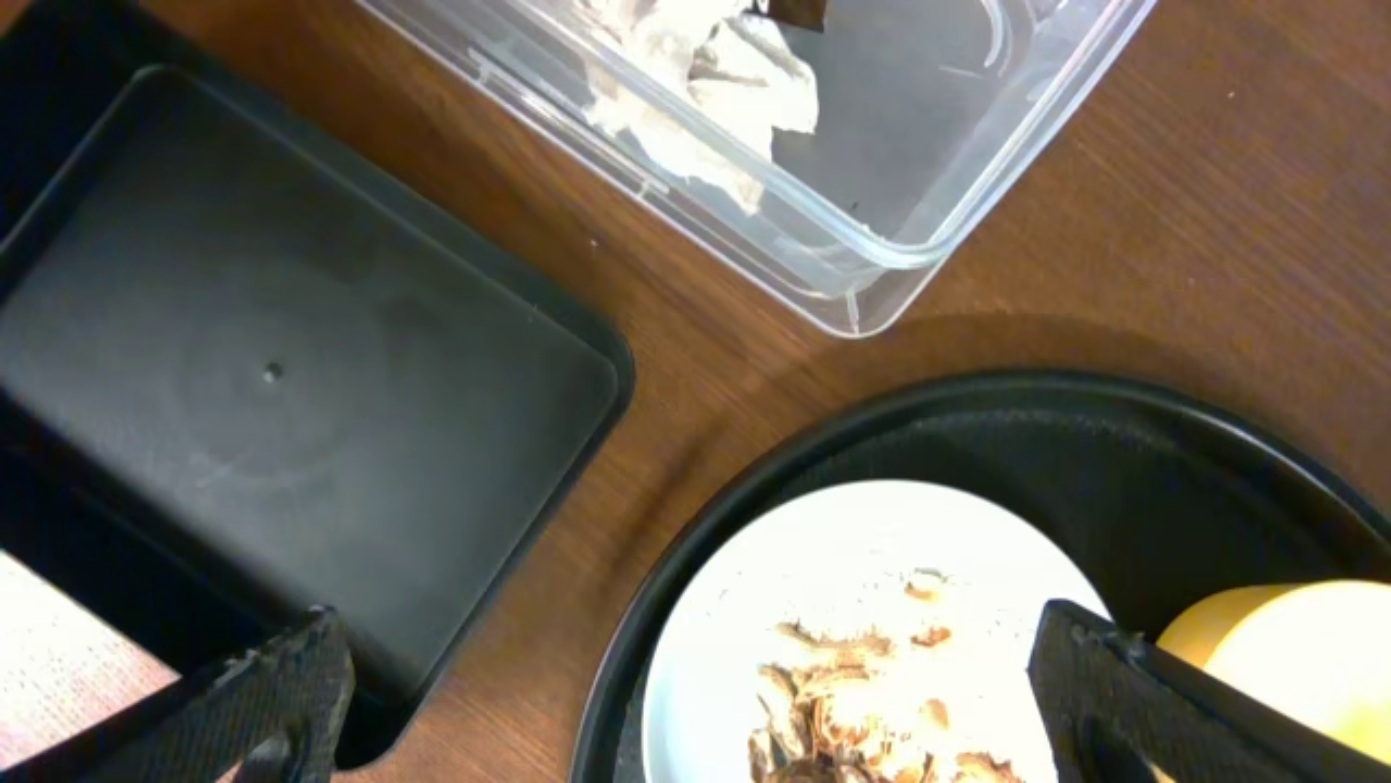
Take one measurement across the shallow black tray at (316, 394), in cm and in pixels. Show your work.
Real size ~ 19.4 cm
Edges: (71, 592), (358, 156)
Size in the image = sqrt((358 - 71)**2 + (592 - 156)**2) = 522 px
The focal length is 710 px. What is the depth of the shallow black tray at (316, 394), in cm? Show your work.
Depth = focal length * real size / size in the image = 710 * 19.4 / 522 = 26.4 cm
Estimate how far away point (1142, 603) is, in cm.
28.7
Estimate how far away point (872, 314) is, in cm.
29.3
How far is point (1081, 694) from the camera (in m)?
0.084
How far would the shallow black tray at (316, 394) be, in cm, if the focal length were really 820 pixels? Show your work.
Depth = focal length * real size / size in the image = 820 * 19.4 / 522 = 30.5 cm
